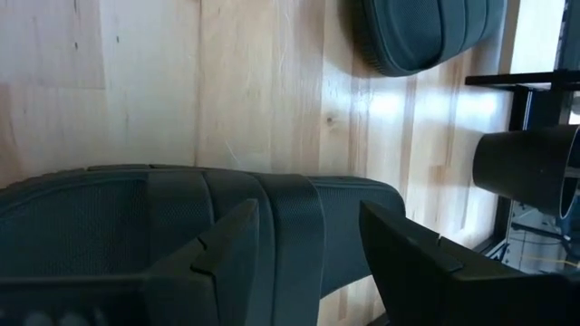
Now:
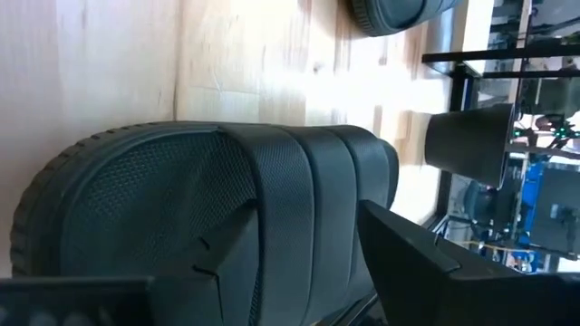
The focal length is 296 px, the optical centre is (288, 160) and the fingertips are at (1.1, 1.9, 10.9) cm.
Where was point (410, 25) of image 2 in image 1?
[434, 64]
